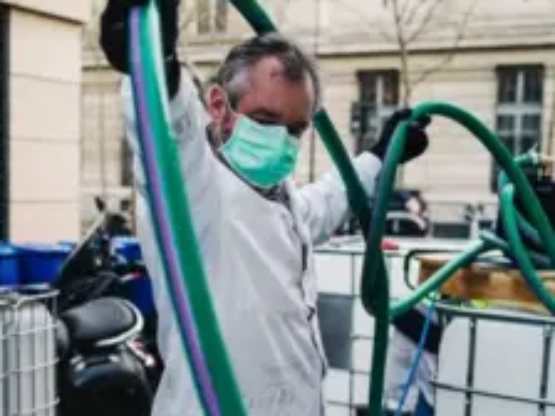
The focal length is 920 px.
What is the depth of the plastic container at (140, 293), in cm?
629.3
